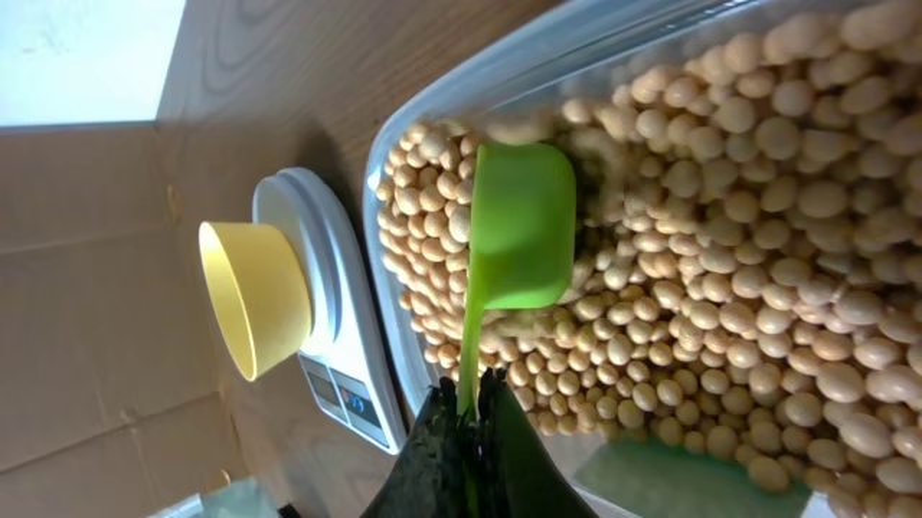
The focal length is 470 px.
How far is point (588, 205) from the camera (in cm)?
11.7
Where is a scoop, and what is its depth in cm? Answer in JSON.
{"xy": [523, 206], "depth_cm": 10.6}
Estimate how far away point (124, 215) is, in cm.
92.4
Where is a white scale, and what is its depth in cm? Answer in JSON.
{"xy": [296, 203], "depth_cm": 31.7}
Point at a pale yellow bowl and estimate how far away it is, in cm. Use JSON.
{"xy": [254, 275], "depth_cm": 29.5}
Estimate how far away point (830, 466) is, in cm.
9.2
